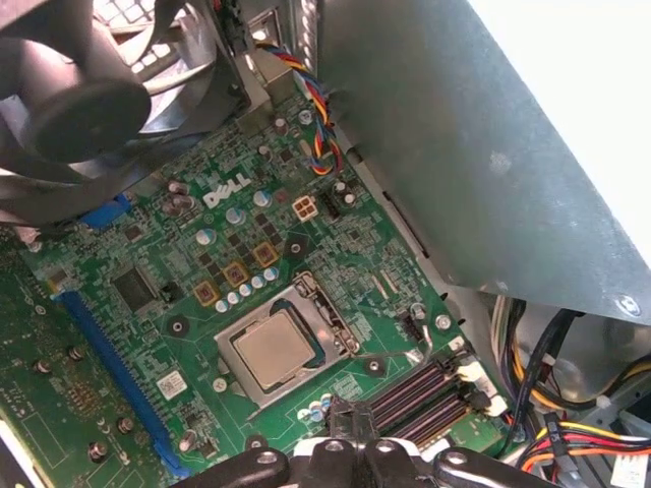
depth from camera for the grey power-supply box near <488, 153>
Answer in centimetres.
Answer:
10.4
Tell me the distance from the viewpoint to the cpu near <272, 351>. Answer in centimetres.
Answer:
21.0
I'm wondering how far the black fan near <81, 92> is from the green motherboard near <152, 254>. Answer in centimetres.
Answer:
12.4
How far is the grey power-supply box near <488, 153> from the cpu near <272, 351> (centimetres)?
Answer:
14.9
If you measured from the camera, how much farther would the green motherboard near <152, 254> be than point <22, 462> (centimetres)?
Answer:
7.5
